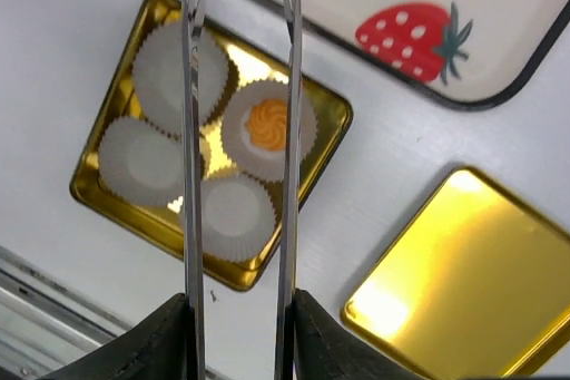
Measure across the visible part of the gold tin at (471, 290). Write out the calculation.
True size ~ 17.4 cm
Edge pixels: (400, 235), (552, 353)
Apparent size = sqrt((552 - 400)**2 + (353 - 235)**2) = 192 px
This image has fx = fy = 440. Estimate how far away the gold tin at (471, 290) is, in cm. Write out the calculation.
Depth = focal length * true size / apparent size = 440 * 17.4 / 192 = 39.9 cm
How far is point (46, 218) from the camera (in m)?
0.420
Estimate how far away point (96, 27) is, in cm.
36.4
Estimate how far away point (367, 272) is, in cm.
39.4
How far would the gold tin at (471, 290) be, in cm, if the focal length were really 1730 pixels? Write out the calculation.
Depth = focal length * true size / apparent size = 1730 * 17.4 / 192 = 156.8 cm
